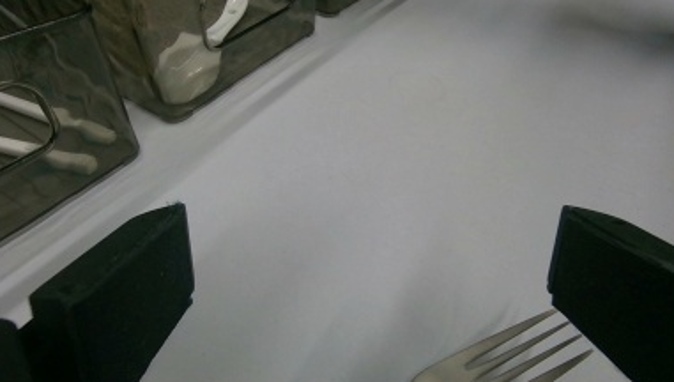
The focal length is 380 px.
(1) Can you estimate how far the spot at x=273, y=9 is from the spot at x=92, y=124?
a) 1276 millimeters
b) 173 millimeters
c) 655 millimeters
d) 337 millimeters
Solution: b
(2) Along the viewing direction, how far away is the spot at x=490, y=193?
a) 206 millimeters
b) 303 millimeters
c) 445 millimeters
Solution: a
(3) What's the depth to the spot at x=593, y=161?
a) 49 millimeters
b) 82 millimeters
c) 137 millimeters
d) 230 millimeters
Solution: d
(4) Estimate how far from the lens the spot at x=273, y=9 is.
a) 501 millimeters
b) 293 millimeters
Solution: b
(5) Depth to the spot at x=579, y=55, please.
a) 113 millimeters
b) 318 millimeters
c) 533 millimeters
d) 189 millimeters
Solution: b
